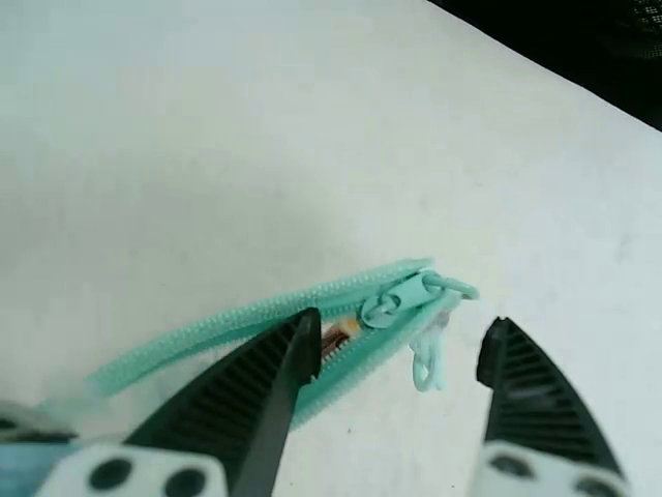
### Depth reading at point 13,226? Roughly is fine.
Around 34cm.

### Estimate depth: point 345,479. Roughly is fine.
That's 30cm.

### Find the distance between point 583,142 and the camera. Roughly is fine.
Roughly 41cm from the viewpoint.

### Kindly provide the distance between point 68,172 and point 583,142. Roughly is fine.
My estimate is 43cm.

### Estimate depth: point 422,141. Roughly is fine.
I'd say 40cm.

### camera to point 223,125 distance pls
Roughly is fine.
The depth is 38cm.

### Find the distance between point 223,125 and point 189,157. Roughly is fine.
4cm

